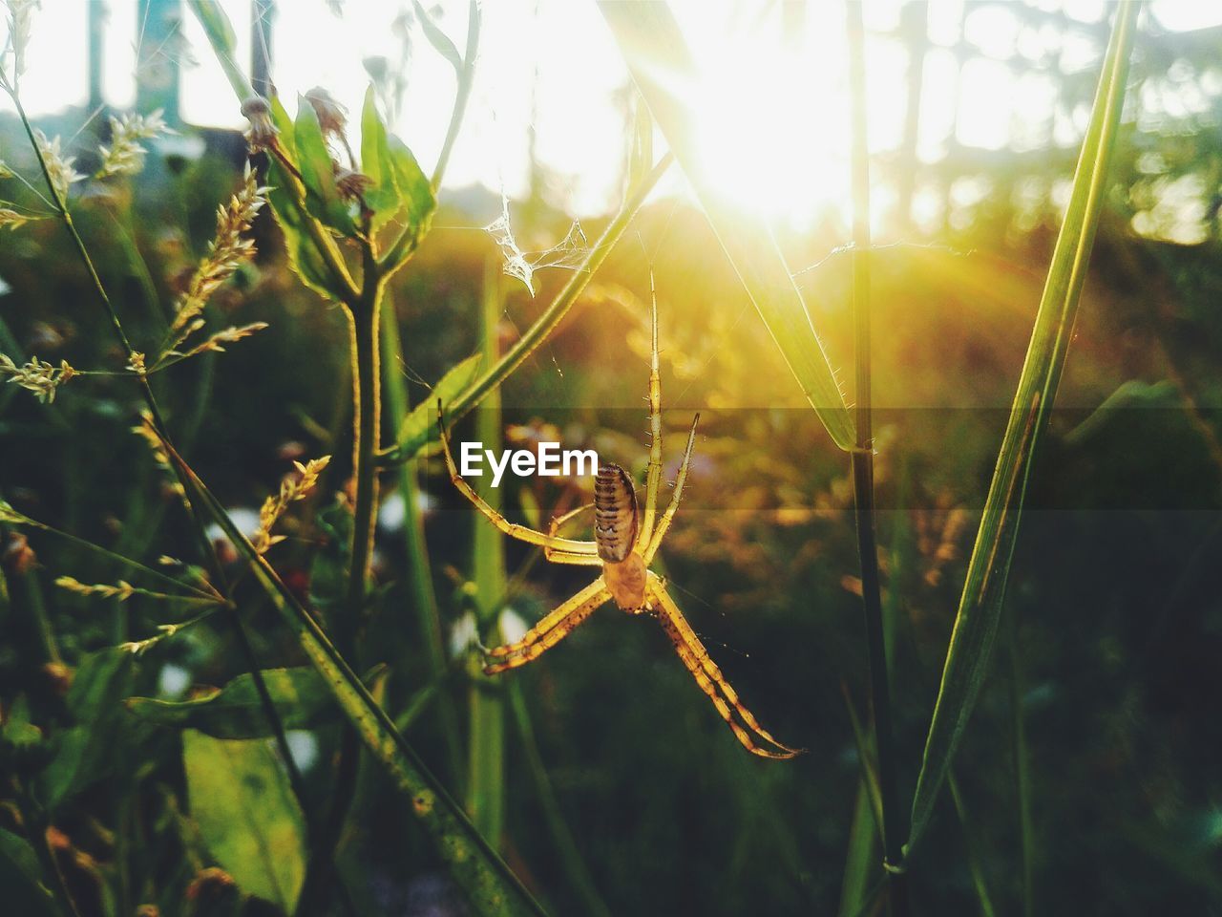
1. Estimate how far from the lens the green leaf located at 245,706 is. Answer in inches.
about 3.7 inches
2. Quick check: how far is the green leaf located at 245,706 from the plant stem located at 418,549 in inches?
about 1.1 inches
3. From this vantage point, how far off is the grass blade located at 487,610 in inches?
about 4.3 inches
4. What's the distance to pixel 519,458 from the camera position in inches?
about 5.7 inches
